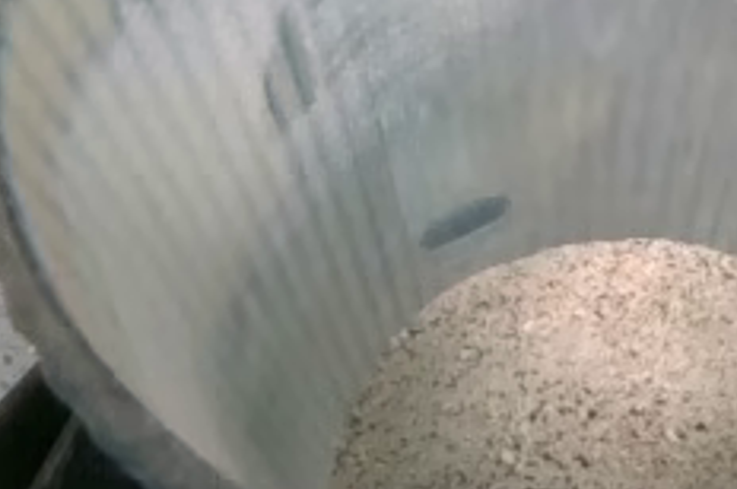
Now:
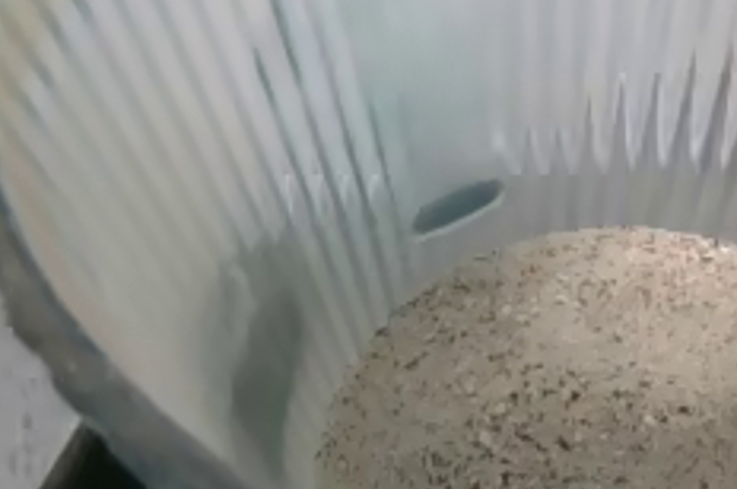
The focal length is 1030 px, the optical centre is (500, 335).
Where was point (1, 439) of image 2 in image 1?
out of view
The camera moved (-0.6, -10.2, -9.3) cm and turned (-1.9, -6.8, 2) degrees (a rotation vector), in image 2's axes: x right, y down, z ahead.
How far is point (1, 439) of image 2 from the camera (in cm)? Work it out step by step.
Same point in image 1: out of view, so can't triangulate
Depth by eye ≈ 32.8 cm
